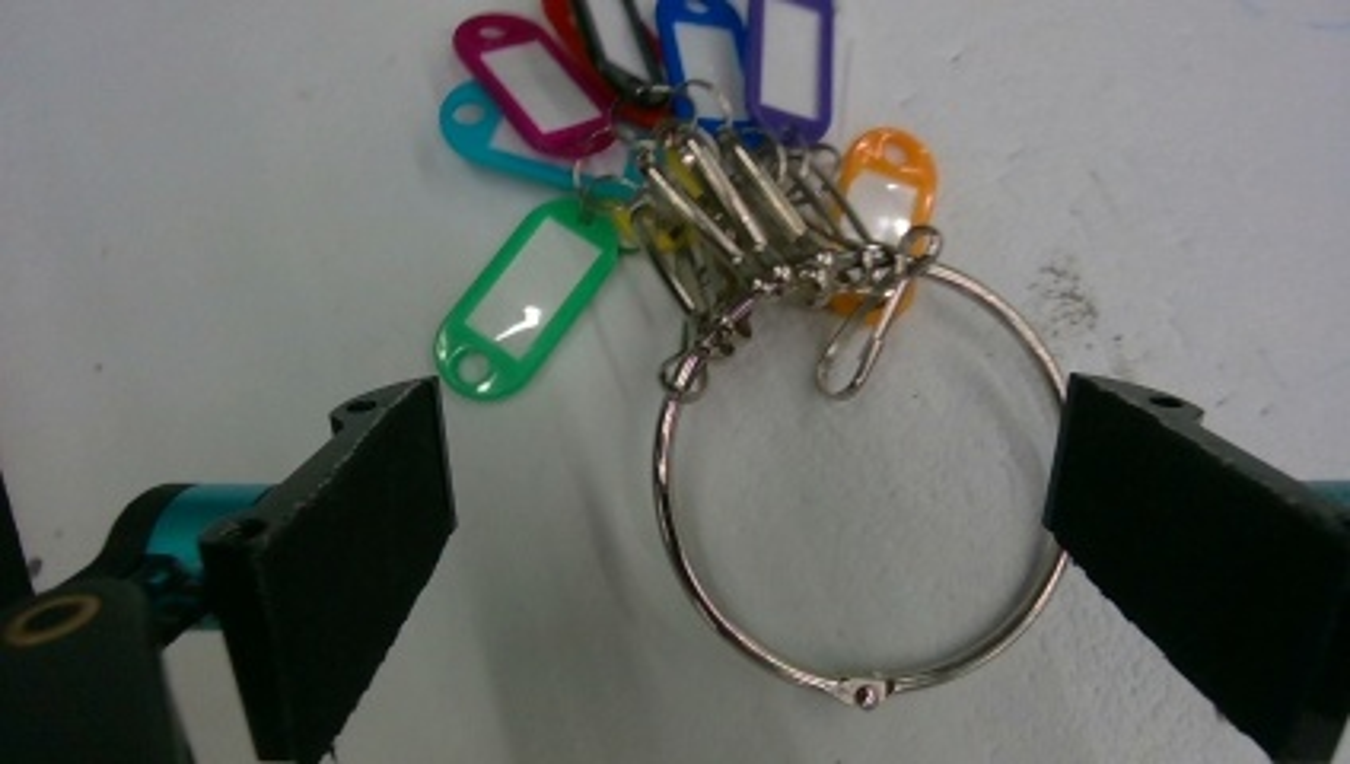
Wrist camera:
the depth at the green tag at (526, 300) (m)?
That's 0.145 meters.

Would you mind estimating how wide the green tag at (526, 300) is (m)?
Roughly 0.022 meters.

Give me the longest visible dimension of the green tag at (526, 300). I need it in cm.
Approximately 4.8 centimeters.

